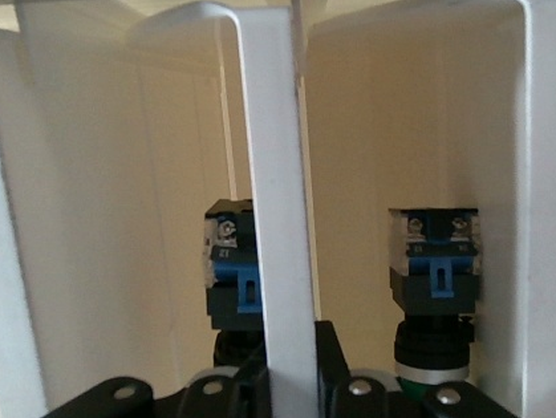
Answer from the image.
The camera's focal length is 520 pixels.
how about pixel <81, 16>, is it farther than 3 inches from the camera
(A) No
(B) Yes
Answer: (B)
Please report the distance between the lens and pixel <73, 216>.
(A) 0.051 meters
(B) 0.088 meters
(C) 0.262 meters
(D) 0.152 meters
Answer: (D)
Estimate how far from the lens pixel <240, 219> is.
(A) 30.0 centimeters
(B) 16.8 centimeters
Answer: (B)
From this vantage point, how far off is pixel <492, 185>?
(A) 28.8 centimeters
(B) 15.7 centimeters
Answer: (B)
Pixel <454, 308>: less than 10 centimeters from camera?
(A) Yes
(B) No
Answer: (B)
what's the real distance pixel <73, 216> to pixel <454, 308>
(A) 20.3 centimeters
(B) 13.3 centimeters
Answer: (B)
